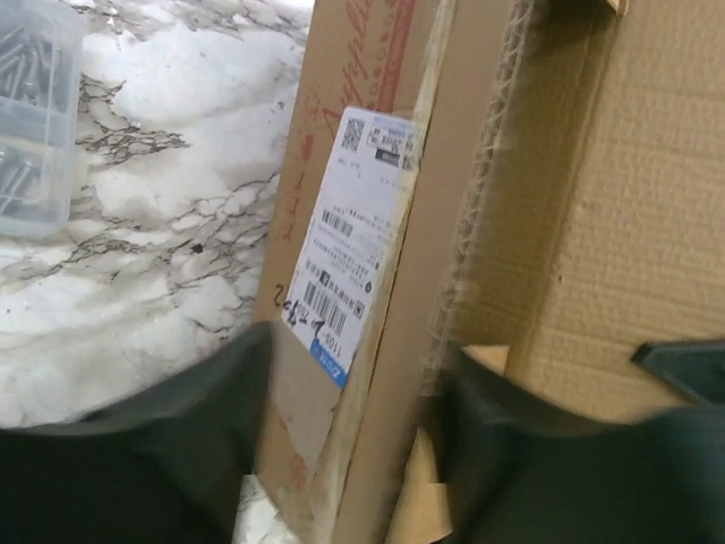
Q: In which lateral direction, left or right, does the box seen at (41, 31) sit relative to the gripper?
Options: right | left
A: left
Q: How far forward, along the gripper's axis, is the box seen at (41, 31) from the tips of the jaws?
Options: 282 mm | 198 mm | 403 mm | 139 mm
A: 198 mm
